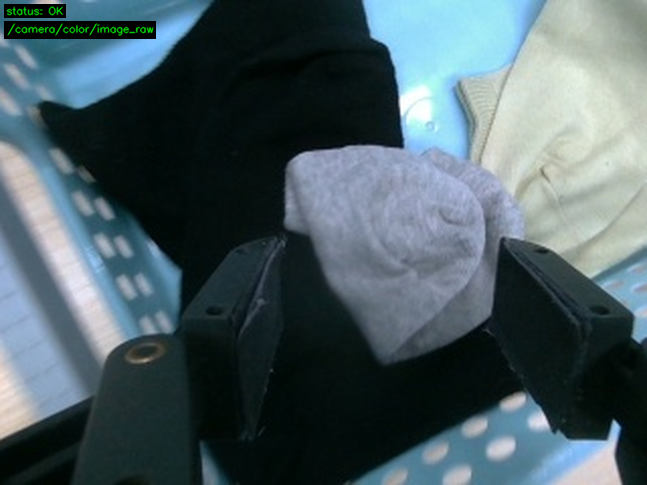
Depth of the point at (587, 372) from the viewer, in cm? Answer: Around 7.0 cm.
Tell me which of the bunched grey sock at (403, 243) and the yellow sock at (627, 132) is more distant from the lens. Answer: The farther one is the yellow sock.
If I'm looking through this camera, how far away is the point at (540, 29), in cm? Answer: It's 19.7 cm away.
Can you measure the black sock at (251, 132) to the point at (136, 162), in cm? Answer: My estimate is 4.3 cm.
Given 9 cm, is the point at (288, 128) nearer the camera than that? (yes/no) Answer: no
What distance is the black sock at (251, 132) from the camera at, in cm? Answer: 17.0 cm.
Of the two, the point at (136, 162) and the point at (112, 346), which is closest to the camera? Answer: Closer: the point at (136, 162)
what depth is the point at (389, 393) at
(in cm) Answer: It's 15.7 cm away.
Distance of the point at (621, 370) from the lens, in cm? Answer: It's about 6.8 cm away.
